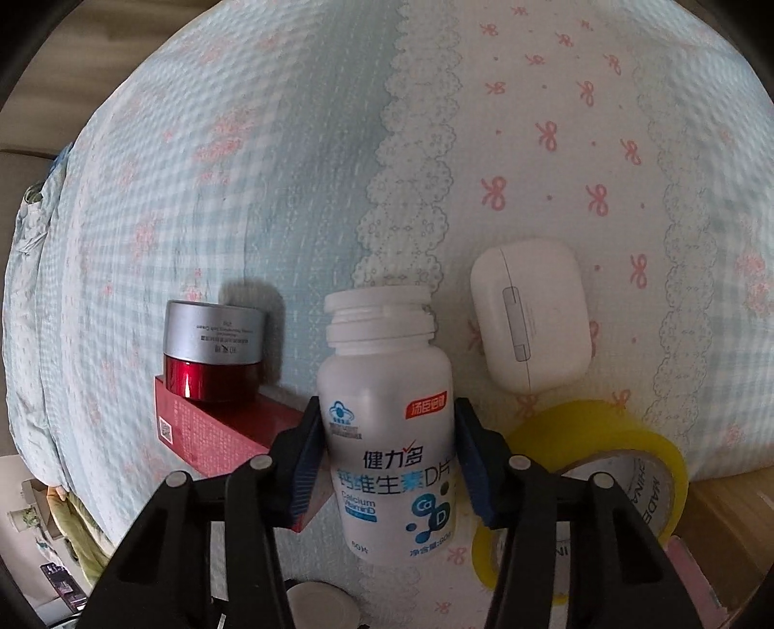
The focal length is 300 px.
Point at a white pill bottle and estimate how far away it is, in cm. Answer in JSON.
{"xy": [385, 385], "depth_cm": 8.4}
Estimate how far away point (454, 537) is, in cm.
12.1
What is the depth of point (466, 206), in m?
0.109
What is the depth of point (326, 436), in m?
0.098
